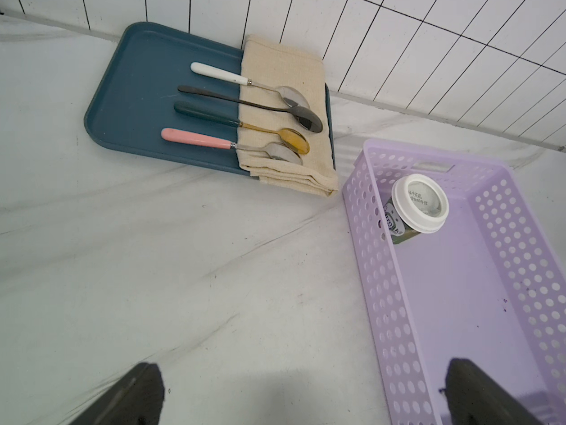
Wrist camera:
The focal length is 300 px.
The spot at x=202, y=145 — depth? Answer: 38.2cm
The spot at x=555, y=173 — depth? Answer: 64.1cm
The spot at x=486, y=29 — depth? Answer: 47.0cm
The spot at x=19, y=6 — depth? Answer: 41.3cm
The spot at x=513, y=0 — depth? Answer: 43.2cm
